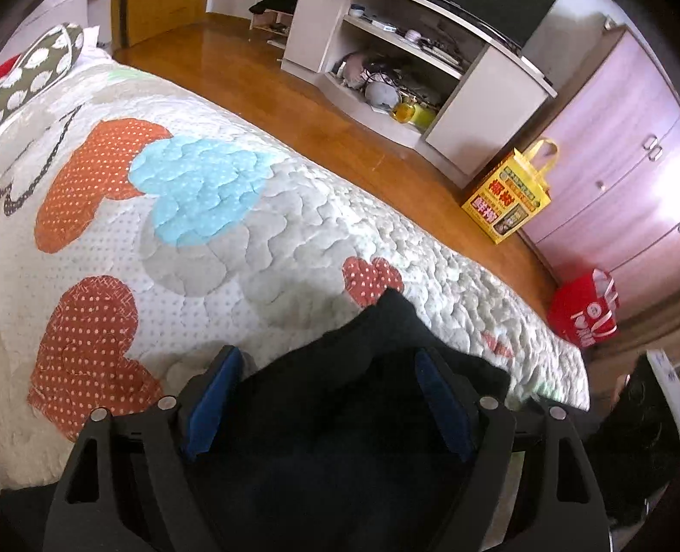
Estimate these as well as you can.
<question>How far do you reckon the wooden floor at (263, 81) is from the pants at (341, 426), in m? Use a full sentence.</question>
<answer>The vector from the wooden floor at (263, 81) to the pants at (341, 426) has a length of 1.547 m.</answer>
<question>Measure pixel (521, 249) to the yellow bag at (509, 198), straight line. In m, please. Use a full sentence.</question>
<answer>A string stretched from pixel (521, 249) to the yellow bag at (509, 198) would measure 0.450 m.</answer>
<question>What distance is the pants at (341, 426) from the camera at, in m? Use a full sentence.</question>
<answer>The camera sees the pants at (341, 426) at a depth of 0.102 m.</answer>
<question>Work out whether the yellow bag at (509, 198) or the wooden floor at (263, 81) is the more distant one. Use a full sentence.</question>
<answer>In this photo, of the yellow bag at (509, 198) and the wooden floor at (263, 81), the more distant one is the wooden floor.</answer>
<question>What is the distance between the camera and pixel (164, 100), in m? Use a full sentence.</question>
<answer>The image puts pixel (164, 100) at a depth of 0.150 m.</answer>
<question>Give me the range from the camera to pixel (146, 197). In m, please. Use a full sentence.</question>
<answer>The depth of pixel (146, 197) is 0.114 m.</answer>
